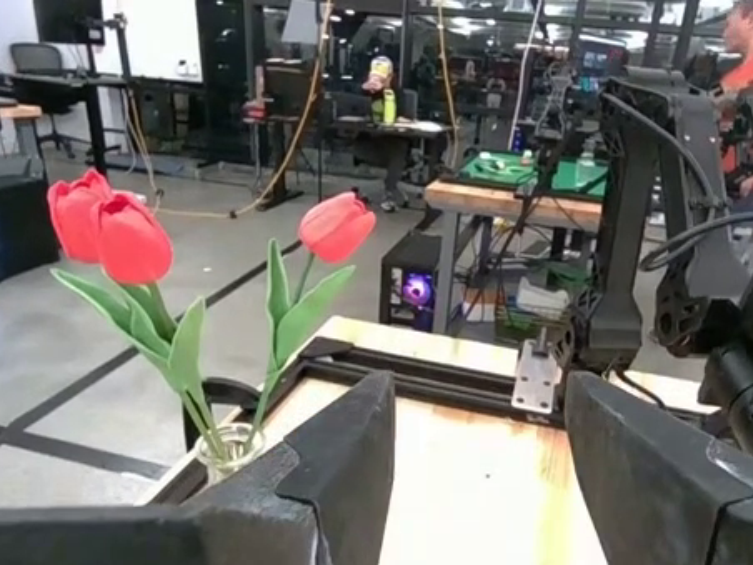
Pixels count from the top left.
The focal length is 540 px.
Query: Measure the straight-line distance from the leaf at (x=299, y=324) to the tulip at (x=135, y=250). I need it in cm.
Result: 11.7 cm
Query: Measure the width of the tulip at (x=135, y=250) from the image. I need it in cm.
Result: 3.4 cm
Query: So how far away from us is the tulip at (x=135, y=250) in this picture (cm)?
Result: 26.3 cm
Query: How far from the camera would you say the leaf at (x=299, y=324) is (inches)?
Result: 14.1 in
